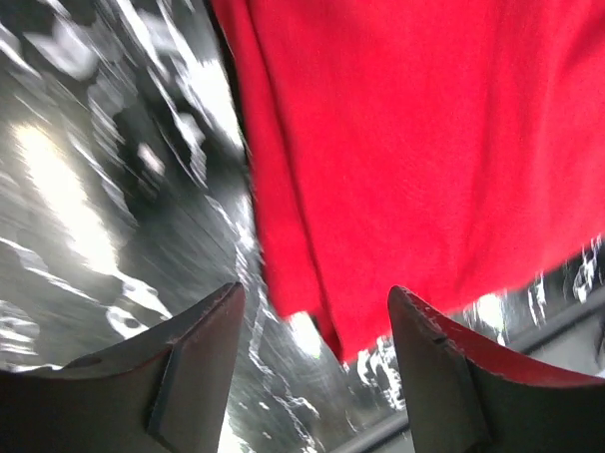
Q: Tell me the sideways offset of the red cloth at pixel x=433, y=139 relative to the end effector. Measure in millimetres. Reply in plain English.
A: Laterally, the red cloth at pixel x=433, y=139 lies away from the gripper tips by 58 millimetres to the right.
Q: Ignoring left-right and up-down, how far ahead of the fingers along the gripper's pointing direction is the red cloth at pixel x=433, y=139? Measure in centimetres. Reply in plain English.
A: Counting only the direction the gripper points, the red cloth at pixel x=433, y=139 is ahead of the jaw tips by 8.4 centimetres.
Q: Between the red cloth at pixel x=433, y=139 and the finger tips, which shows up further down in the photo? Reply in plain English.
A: In the photo, the finger tips appear further down.
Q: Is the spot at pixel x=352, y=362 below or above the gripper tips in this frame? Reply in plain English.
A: The spot at pixel x=352, y=362 appears below the gripper tips in the frame.
